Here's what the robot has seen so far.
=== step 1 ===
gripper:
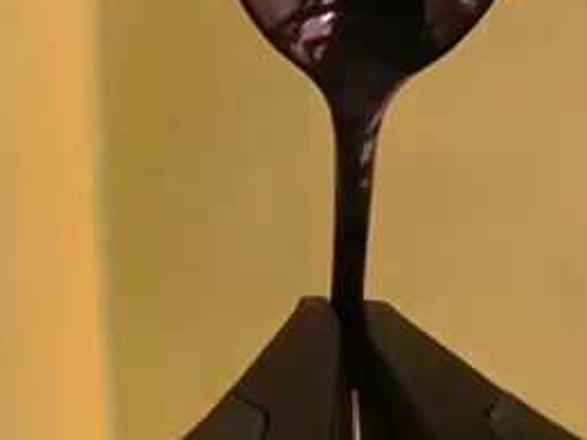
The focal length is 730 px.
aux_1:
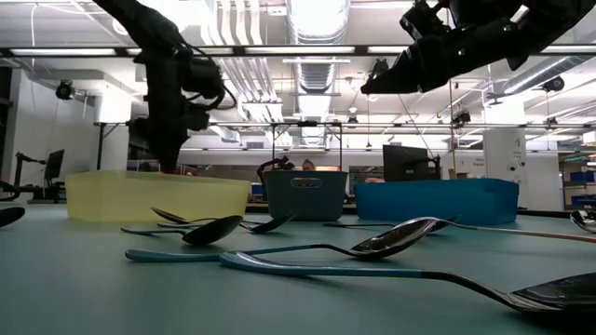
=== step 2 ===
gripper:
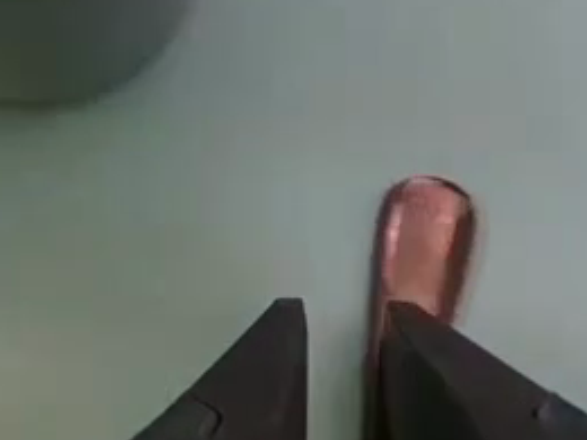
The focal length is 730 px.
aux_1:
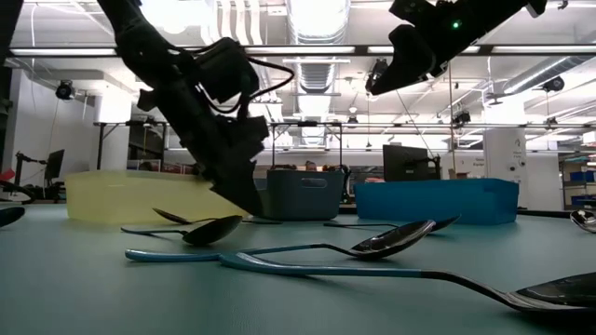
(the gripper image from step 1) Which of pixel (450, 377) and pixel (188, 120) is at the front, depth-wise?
Pixel (450, 377)
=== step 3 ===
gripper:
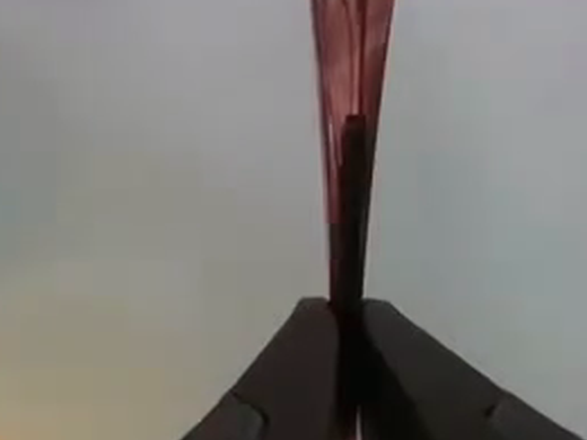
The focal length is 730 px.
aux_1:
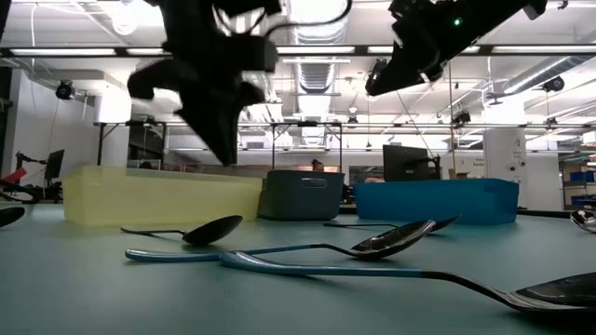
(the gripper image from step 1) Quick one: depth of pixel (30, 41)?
0.176 meters
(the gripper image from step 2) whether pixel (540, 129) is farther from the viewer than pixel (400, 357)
Yes
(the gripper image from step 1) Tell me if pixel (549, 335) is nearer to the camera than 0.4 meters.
Yes
